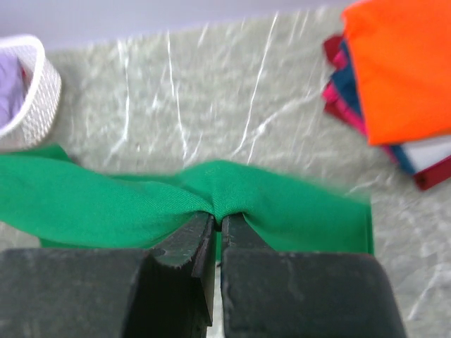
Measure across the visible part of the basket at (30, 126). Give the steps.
Physical size ≈ 22.7 cm
Edges: (30, 36), (30, 146)
Size in the image = 146 - 36 = 110 px
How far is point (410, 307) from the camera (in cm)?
35.1
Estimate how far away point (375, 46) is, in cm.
35.7
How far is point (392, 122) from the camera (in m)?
0.341
